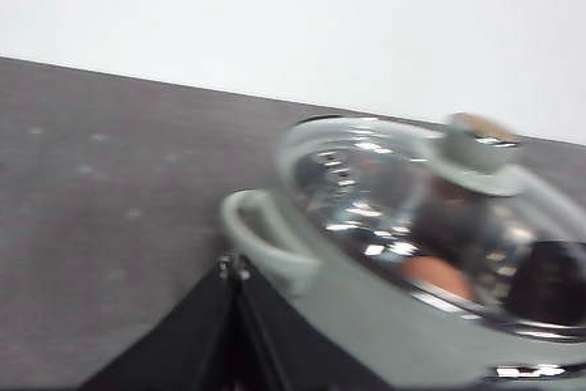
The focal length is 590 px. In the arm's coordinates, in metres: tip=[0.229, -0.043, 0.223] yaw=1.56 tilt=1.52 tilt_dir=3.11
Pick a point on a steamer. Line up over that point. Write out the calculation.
Steamer: at (368, 326)
Where the gripper would land: below the picture
Error right in the picture: about 0.101 m
Error up in the picture: about 0.135 m
Picture right, in the arm's axes = (cos(yaw), sin(yaw)) = (cos(1.56), sin(1.56)) = (0.011, 1.000)
Picture up, in the arm's axes = (-sin(yaw), cos(yaw)) = (-1.000, 0.011)
Move = error right * picture right + error up * picture up = 0.101 * (0.011, 1.000) + 0.135 * (-1.000, 0.011) = (-0.134, 0.102) m
New position = tip + move = (0.229, -0.043) + (-0.134, 0.102) = (0.095, 0.059) m
Length of the move = sqrt((-0.134)^2 + 0.102^2) = 0.168 m
Already lined up (within 0.02 m)? 0.168 >= 0.02, so no
